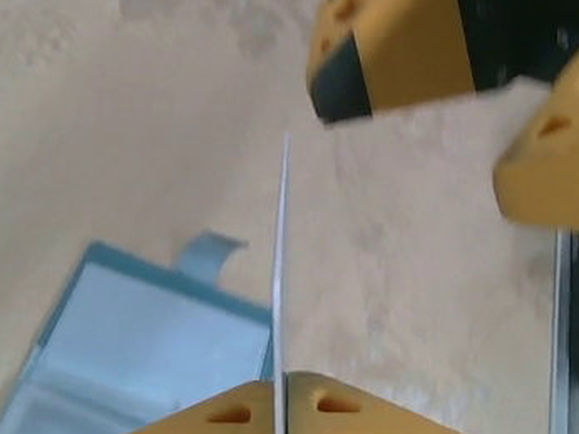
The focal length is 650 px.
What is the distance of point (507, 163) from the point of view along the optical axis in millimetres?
124

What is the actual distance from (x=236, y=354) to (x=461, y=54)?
179 millimetres

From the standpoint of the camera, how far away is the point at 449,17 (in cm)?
19.3

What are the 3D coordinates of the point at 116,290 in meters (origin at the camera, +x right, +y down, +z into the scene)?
(-0.082, 0.035, 0.311)

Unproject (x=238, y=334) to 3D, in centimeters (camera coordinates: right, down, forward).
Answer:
(-2.5, 5.6, 32.0)

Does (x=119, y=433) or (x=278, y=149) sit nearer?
(x=119, y=433)

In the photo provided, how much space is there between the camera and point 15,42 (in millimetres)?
380

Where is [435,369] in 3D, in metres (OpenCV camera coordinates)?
(0.077, 0.080, 0.354)

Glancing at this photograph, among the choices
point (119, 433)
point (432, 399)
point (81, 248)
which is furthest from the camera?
point (432, 399)

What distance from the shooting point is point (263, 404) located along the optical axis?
8.3cm

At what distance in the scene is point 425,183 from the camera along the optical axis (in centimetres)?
43.1

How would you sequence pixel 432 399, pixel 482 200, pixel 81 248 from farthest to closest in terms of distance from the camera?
pixel 482 200, pixel 432 399, pixel 81 248

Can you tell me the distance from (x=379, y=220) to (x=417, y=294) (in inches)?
1.98

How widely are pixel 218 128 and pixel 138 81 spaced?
0.190 ft

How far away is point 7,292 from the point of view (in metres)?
0.298

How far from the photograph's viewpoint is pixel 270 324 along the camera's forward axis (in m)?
0.330

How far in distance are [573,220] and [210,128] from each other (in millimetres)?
290

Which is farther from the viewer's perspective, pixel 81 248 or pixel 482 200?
pixel 482 200

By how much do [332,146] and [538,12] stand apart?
0.754 ft

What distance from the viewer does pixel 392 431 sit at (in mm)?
75

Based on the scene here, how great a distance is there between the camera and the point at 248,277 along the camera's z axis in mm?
346

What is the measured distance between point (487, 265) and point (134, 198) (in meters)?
0.217

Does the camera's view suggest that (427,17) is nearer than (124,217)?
Yes
